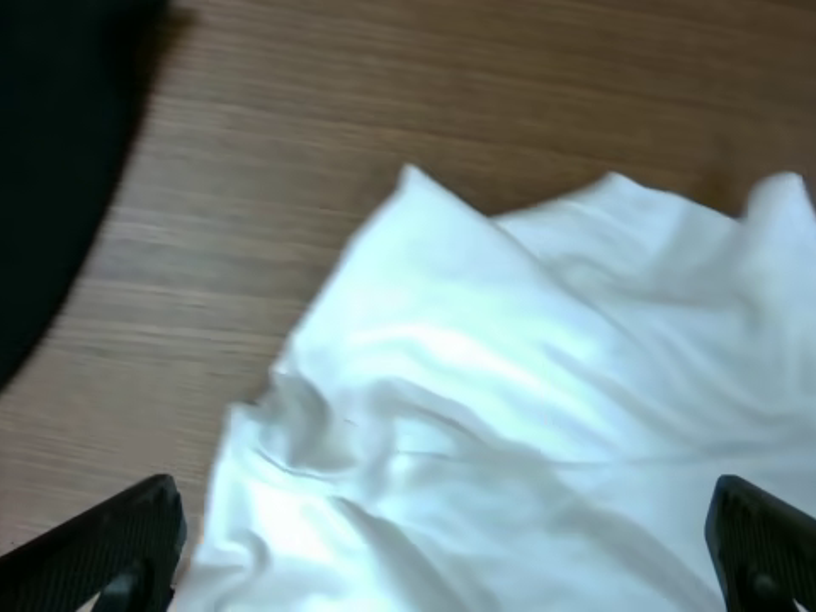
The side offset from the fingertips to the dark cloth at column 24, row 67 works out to 14.6 cm left.
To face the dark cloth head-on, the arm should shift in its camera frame up.
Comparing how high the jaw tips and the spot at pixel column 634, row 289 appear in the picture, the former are lower.
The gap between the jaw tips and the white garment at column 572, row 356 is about 11.9 cm.
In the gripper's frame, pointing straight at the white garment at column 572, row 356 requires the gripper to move down.
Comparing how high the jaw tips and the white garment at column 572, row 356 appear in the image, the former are lower.
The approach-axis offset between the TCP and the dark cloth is 13.4 cm.
